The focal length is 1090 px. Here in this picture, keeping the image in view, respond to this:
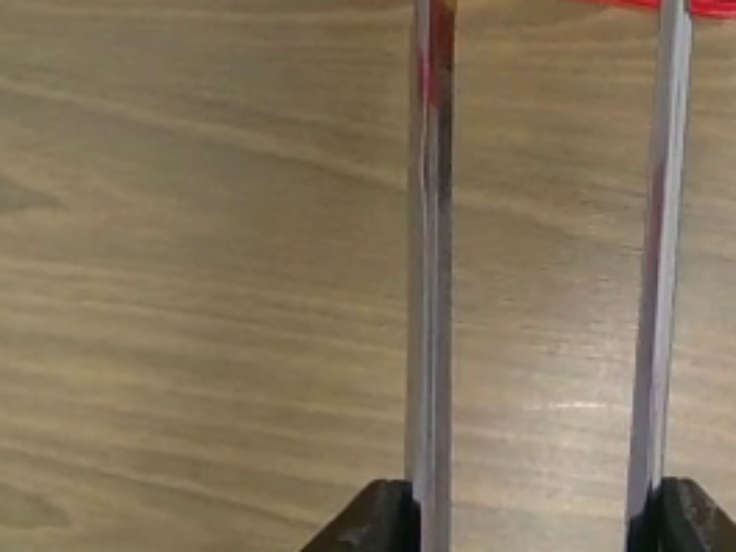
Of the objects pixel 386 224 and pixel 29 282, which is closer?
pixel 386 224

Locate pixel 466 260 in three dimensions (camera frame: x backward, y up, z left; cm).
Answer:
(-29.6, 0.4, -2.7)

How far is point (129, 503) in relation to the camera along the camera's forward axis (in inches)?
13.00

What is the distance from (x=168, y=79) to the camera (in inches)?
11.84

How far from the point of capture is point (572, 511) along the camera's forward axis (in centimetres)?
30.6

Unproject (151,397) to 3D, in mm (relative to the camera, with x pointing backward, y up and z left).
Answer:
(-321, -35, 60)

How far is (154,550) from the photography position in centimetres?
33.2

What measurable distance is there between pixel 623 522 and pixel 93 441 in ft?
0.509

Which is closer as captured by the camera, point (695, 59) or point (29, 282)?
point (695, 59)

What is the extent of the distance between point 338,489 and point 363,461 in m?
0.012

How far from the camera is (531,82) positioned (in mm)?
283

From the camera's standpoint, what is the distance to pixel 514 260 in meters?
0.294

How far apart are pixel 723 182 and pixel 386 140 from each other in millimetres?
89

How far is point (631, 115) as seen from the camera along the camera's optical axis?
0.280 m

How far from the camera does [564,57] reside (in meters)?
0.280

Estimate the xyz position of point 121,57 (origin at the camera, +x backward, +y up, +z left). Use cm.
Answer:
(-30.2, 5.6, 6.2)

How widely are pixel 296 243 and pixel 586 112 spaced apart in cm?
8.5

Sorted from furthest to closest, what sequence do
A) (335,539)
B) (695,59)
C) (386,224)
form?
(386,224) > (695,59) > (335,539)

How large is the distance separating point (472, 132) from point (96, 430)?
0.139 meters

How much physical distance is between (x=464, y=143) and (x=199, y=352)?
3.74 inches

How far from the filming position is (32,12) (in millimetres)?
304

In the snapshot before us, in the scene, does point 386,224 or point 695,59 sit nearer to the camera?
point 695,59

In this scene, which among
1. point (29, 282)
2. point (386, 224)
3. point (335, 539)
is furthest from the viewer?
point (29, 282)
